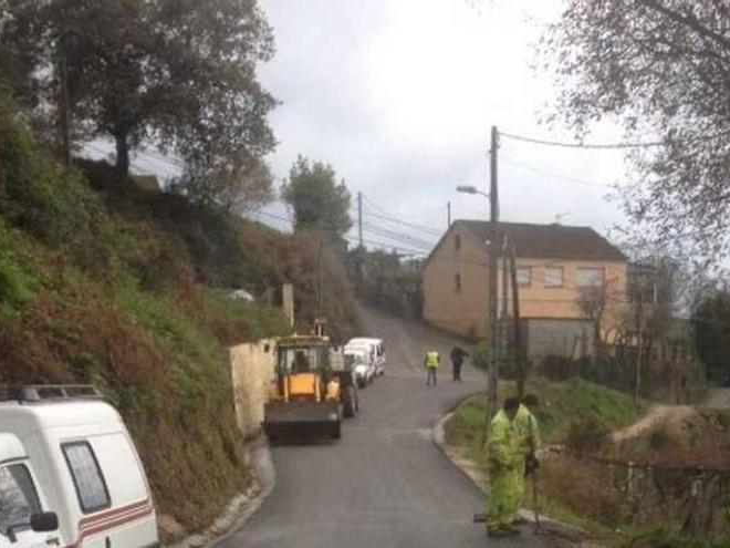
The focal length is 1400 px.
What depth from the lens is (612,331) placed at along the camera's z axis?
7502cm

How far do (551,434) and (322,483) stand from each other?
22.2 metres

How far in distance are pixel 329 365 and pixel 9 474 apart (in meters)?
30.6

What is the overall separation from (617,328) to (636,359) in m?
5.41

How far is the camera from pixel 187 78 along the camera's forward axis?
43827 mm

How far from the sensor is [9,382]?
16.3 m

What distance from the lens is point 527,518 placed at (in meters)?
20.1

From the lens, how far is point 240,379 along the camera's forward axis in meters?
38.5

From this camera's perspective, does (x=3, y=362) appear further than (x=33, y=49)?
No

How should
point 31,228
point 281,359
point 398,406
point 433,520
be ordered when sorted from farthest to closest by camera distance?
point 398,406 > point 281,359 > point 31,228 > point 433,520

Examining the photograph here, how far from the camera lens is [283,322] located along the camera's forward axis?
54.6m

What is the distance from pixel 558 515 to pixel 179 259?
2031 centimetres

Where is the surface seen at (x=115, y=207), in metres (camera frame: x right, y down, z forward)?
(-7.70, -2.05, 43.22)

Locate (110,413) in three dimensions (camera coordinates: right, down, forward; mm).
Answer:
(-2354, 1287, 12933)

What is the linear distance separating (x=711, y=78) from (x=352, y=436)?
93.2 feet

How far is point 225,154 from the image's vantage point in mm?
45381

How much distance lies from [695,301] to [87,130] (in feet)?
82.5

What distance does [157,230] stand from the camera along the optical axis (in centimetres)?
4358

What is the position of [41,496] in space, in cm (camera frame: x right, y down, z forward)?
(-242, 166, 1048)

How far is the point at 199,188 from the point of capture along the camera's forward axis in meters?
47.0

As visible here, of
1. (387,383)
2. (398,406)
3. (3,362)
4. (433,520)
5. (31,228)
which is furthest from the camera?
(387,383)

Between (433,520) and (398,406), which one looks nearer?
(433,520)

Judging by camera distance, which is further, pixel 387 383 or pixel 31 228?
pixel 387 383
